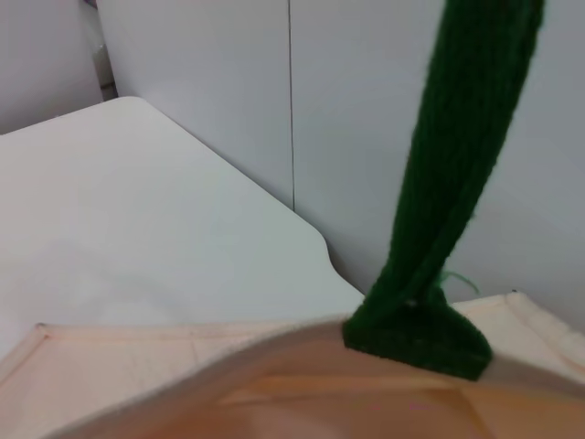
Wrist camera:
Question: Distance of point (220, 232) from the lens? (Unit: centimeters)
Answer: ~49.3cm

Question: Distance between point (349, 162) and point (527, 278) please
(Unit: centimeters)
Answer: ~15.3cm

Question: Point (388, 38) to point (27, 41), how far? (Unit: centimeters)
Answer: ~49.8cm

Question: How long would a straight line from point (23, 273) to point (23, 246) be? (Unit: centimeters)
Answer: ~3.6cm

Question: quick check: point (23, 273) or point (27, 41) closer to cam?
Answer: point (23, 273)

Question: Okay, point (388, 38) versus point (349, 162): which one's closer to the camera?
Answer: point (388, 38)

